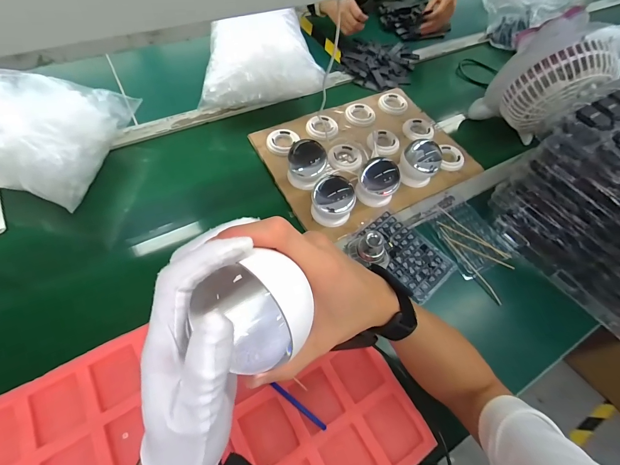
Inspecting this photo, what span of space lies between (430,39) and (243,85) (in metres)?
0.69

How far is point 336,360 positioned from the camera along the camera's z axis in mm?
438

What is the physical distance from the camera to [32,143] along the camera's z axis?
48.3cm

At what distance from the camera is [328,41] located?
0.94m

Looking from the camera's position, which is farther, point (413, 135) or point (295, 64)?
point (413, 135)

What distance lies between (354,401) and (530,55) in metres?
0.73

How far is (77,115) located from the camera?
53.8 centimetres

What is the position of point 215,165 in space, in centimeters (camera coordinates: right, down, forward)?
(-23.1, -16.5, 76.3)

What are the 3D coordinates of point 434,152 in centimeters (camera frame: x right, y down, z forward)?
(23.4, -15.0, 58.4)

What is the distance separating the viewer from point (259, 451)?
15.04 inches

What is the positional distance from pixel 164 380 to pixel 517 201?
0.62m

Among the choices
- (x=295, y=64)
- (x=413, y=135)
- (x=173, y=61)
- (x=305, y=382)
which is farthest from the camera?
(x=173, y=61)

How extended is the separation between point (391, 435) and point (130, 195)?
68.4 centimetres

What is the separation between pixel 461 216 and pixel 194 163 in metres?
0.61

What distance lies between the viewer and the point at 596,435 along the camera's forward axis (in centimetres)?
112.1

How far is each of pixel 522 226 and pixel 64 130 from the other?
0.82 m

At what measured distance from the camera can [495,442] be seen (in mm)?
317

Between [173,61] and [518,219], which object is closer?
[518,219]

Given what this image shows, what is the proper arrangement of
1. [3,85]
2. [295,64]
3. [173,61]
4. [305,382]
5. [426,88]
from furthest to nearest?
[426,88] → [173,61] → [295,64] → [3,85] → [305,382]

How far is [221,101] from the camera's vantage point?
2.178ft

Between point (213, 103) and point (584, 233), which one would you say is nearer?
point (584, 233)

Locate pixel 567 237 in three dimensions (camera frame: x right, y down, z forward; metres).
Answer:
(0.437, 0.009, 0.526)

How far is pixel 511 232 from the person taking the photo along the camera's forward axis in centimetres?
59.2
